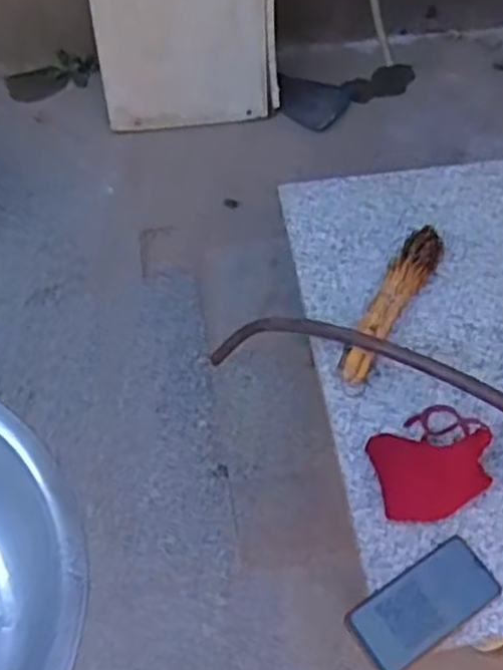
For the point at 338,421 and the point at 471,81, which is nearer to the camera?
the point at 338,421

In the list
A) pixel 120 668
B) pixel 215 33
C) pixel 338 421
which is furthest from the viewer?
pixel 215 33

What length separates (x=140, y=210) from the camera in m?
1.772

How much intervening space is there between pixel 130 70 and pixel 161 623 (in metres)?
1.231

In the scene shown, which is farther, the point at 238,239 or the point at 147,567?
the point at 238,239

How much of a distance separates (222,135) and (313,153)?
0.757 feet

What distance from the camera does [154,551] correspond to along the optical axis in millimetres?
1288

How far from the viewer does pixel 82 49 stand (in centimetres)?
203.7

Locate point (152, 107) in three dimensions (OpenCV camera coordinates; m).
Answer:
(-0.245, -0.561, 1.859)

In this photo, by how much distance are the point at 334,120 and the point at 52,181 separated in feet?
2.353

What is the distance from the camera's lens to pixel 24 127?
194.8cm

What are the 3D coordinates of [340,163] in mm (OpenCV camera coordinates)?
(222, -425, 1865)

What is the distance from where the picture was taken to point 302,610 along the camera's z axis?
1247 millimetres

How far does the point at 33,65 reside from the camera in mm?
2040

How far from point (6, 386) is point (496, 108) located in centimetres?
135.8

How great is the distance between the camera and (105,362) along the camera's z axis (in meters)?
1.502

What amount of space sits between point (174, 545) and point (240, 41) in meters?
1.161

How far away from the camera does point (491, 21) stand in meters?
2.026

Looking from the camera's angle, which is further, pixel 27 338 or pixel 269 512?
pixel 27 338

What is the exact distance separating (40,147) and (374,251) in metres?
1.119

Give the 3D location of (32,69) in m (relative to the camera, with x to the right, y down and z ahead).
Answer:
(-0.594, -0.721, 2.050)

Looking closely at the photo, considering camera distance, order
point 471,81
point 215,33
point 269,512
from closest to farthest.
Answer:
point 269,512 < point 215,33 < point 471,81

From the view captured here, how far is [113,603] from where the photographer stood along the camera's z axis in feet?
4.015
